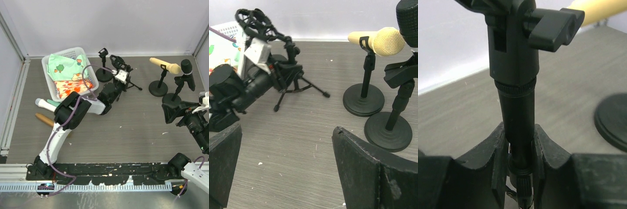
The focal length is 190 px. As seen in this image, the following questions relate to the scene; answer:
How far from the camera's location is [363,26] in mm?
712

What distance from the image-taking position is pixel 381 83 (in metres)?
0.595

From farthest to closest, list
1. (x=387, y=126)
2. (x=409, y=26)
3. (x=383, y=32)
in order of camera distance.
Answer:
(x=387, y=126)
(x=383, y=32)
(x=409, y=26)

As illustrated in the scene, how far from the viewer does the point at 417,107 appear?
0.536m

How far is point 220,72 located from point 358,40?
1.002ft

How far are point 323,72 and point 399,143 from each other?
320 mm

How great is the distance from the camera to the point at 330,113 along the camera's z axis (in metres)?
0.551

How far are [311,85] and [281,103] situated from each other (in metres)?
0.111

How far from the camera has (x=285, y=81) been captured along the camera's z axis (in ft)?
1.617

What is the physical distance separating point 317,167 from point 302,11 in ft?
1.826

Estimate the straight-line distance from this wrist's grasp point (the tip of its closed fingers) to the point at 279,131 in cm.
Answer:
39.5

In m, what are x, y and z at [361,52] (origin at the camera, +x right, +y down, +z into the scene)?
(0.163, -0.180, 0.684)

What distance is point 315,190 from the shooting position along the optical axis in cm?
43.2

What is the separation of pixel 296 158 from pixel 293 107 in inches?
6.40

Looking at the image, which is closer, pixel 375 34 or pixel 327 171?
pixel 375 34

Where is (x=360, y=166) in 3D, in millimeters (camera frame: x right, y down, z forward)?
(23, 30, 94)

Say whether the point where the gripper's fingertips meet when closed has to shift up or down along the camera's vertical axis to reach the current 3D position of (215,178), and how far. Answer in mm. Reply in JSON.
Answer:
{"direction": "down", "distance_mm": 20}

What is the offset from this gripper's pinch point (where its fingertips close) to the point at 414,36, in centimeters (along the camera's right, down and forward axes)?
(15.3, -10.9, 11.7)

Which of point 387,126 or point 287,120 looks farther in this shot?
point 287,120

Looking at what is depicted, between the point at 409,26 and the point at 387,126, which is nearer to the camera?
the point at 409,26

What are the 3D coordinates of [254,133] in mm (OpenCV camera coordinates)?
(-174, 86, 533)

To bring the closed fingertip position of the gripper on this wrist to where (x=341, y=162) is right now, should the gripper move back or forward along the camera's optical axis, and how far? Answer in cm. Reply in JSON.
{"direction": "back", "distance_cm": 2.2}

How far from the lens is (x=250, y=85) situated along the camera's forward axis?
0.429 meters

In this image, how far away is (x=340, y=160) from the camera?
0.422 feet

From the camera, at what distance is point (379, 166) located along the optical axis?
0.076 metres

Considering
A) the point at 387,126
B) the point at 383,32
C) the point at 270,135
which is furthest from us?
the point at 270,135

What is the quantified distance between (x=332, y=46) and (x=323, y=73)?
142 millimetres
